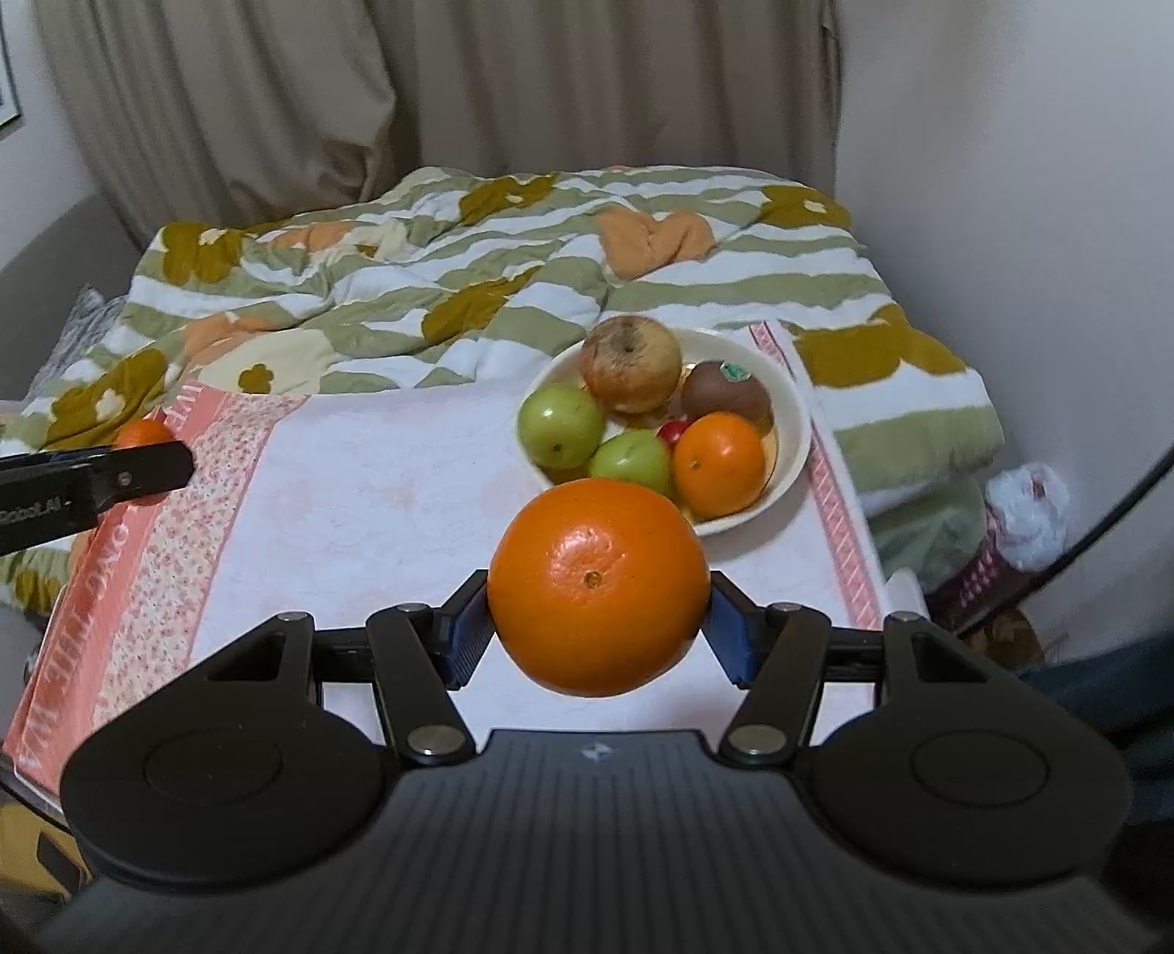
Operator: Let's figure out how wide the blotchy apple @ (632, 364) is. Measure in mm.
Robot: About 75 millimetres
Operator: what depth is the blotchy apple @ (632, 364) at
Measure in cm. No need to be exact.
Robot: About 37 centimetres
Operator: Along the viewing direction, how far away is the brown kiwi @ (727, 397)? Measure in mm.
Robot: About 371 millimetres
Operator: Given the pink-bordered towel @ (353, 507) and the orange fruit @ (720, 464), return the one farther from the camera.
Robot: The pink-bordered towel
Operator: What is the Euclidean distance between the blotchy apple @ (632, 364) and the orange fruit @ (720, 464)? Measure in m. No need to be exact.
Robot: About 0.11 metres
